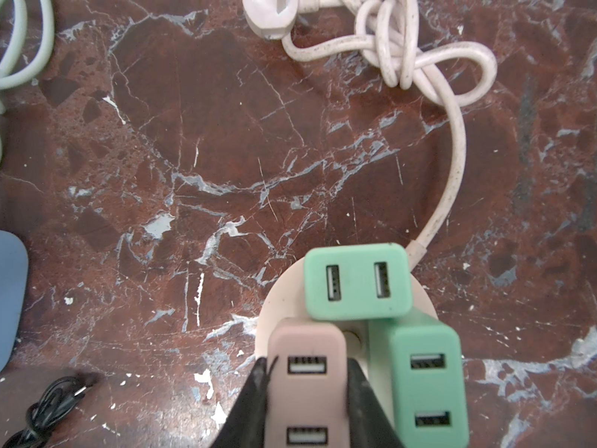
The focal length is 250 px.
Query: Guess how far the pink two-port plug at [304, 391] is from the lens.
Options: 0.8 cm | 3.7 cm | 7.6 cm | 1.8 cm
Result: 7.6 cm
Query: Let me know whether the spot at [453, 285] is farther from the camera than 26 cm.
Options: Yes | No
Result: No
Query: camera to the round pink socket disc at [269, 311] longer than camera to the spot at [248, 197]?
Options: No | Yes
Result: No
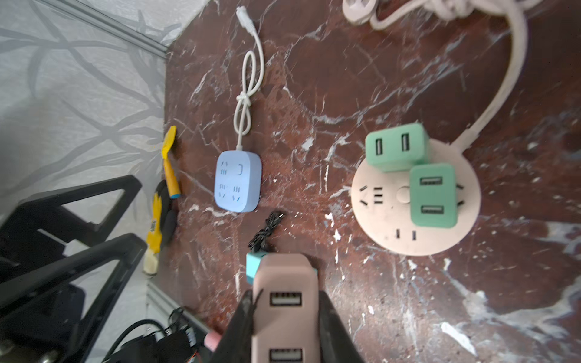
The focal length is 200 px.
Query: Guess how far the pink plug at [285, 276] is from the lens.
Options: 17.2 cm | 8.0 cm
Result: 8.0 cm
Query: Let me know whether the spot at [492, 310] is farther from the camera than 35 cm.
Options: No | Yes
Result: No
Query: camera to the spot at [503, 204] longer than camera to the spot at [206, 226]?
Options: No | Yes
Result: No
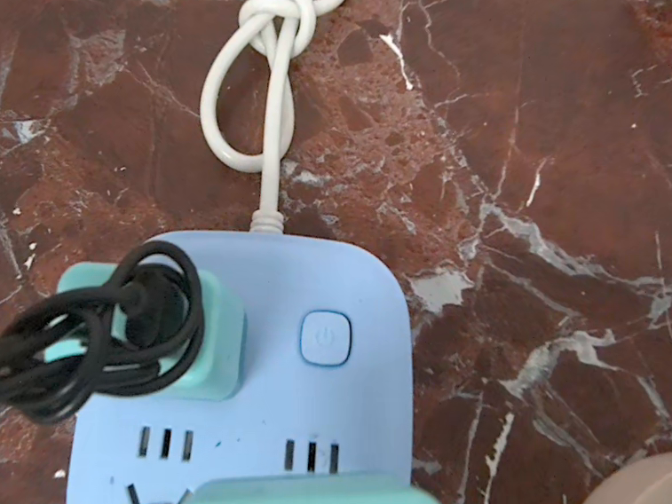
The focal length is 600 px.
Query: Guess how far the blue power strip at [280, 396] is from the lens.
Options: 10.5 cm | 18.0 cm
Result: 18.0 cm
Query: Let me know whether the spot at [185, 88] is farther from the camera than 10 cm.
Options: No | Yes
Result: Yes
Query: camera to the spot at [367, 484] longer than camera to the spot at [209, 174]?
Options: Yes | No
Result: No
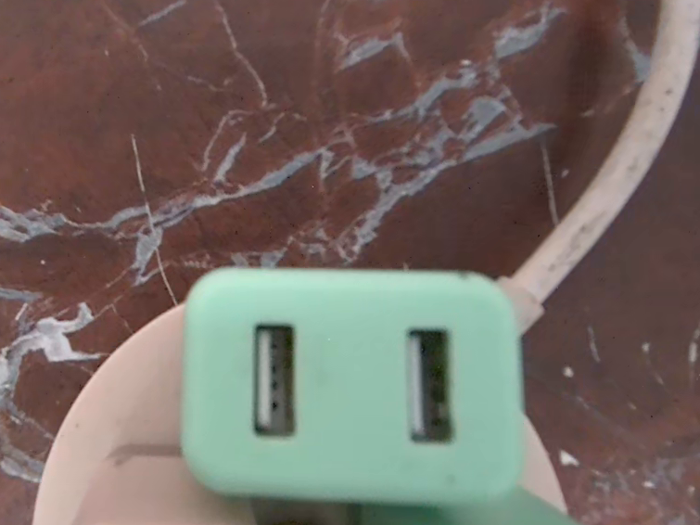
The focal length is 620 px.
Query: Guess how far the spot at [667, 499] is from the lens.
Options: 16.8 cm | 9.3 cm | 5.2 cm
Result: 16.8 cm
Query: Let me know whether the spot at [68, 103] is farther from the camera than 6 cm.
Options: Yes | No
Result: Yes
Query: camera to the light green plug at [350, 383] longer than camera to the spot at [320, 112]?
Options: No | Yes
Result: No
